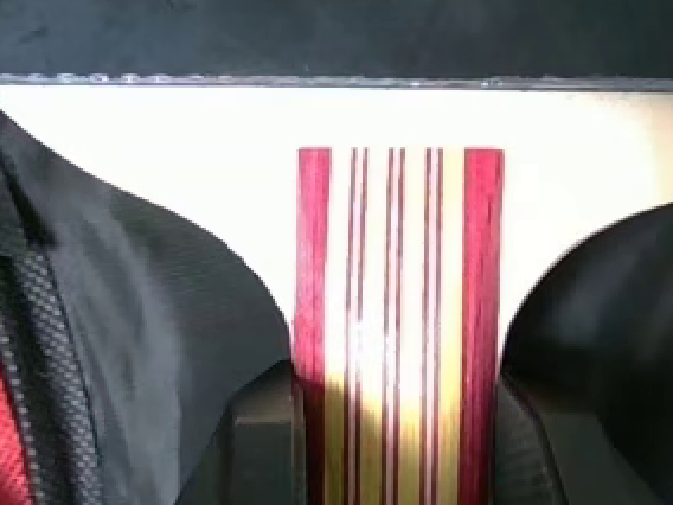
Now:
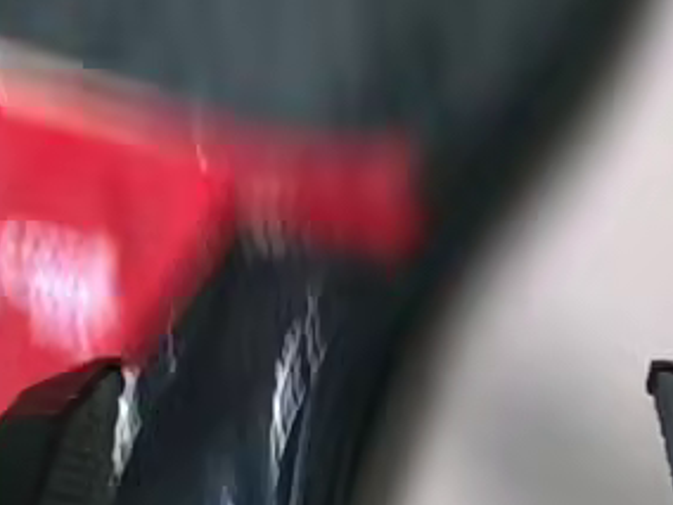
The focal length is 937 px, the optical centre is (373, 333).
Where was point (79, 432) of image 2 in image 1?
on the gripper
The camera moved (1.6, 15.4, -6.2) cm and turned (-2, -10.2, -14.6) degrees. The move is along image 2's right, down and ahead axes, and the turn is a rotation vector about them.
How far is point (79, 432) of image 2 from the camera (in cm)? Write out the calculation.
In image 1: it moves with the camera, so can't triangulate
Depth by eye ≈ 10.6 cm
